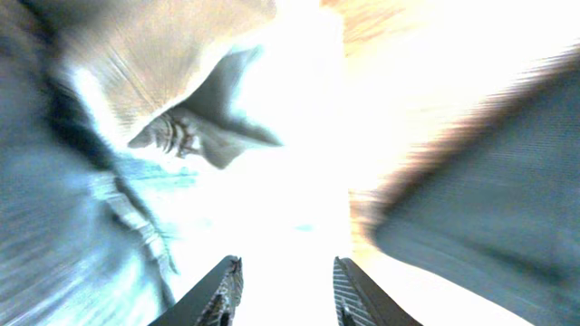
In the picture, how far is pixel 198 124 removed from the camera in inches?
5.01

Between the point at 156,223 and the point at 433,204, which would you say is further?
the point at 156,223

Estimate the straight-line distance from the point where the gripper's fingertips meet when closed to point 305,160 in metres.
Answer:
0.044

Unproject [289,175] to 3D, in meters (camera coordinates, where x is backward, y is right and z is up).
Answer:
(-0.125, 0.001, -0.006)

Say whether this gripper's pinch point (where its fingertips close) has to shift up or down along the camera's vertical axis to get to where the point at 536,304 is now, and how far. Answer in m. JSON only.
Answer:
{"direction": "down", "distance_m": 0.027}

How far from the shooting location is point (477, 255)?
121 mm

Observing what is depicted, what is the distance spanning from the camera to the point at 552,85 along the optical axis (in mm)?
80

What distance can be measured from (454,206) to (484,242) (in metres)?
0.021

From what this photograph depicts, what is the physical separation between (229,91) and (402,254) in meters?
0.106

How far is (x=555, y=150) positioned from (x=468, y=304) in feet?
0.299

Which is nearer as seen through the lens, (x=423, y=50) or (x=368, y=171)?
(x=423, y=50)

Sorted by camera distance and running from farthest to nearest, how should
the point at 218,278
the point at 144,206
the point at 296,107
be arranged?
the point at 144,206 → the point at 296,107 → the point at 218,278

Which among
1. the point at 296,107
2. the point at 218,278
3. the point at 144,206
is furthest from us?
the point at 144,206

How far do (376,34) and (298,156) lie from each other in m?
0.053

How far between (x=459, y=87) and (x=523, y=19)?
21 mm

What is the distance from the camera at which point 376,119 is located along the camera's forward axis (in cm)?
10.2

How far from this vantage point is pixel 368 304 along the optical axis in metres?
0.062

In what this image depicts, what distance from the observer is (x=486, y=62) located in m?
0.082

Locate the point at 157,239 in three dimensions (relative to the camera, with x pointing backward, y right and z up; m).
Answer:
(-0.168, -0.075, -0.045)

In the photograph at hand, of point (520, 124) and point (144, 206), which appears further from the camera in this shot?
point (144, 206)

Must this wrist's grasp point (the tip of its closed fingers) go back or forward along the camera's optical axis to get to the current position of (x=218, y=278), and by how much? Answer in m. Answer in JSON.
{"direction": "back", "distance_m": 0.021}

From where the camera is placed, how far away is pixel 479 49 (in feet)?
0.263

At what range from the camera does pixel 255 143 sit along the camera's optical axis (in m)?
0.123

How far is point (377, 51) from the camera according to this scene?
8.8cm

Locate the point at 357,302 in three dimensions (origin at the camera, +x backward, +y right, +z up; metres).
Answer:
(-0.068, 0.016, -0.033)

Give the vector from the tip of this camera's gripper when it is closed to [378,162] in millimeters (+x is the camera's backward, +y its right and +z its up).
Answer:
(-17, 35, 35)

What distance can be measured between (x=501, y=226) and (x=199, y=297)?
10.9 centimetres
